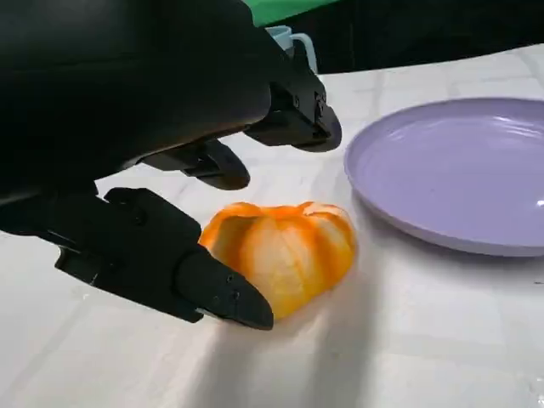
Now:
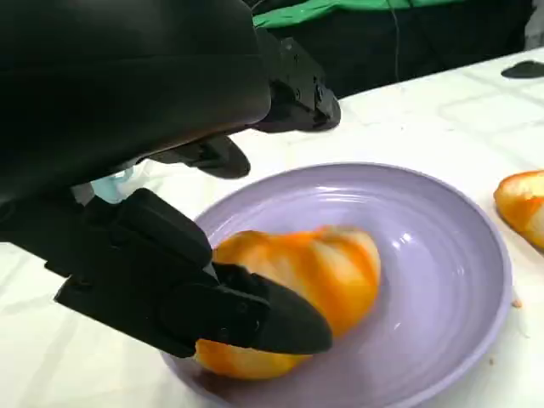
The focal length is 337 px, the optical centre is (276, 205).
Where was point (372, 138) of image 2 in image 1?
out of view
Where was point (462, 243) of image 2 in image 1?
out of view
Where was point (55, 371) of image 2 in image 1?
[268, 202]
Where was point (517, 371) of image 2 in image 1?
out of view
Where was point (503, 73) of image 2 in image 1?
out of view
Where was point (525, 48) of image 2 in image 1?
out of view
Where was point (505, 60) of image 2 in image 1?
out of view
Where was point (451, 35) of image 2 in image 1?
out of view
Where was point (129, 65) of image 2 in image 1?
on the gripper
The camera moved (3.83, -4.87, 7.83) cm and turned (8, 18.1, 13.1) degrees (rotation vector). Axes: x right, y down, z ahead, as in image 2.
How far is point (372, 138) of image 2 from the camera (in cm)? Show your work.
In image 1: out of view, so can't triangulate
Depth ≈ 34.9 cm
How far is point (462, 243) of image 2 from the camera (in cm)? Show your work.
In image 1: out of view, so can't triangulate
Depth ≈ 19.0 cm
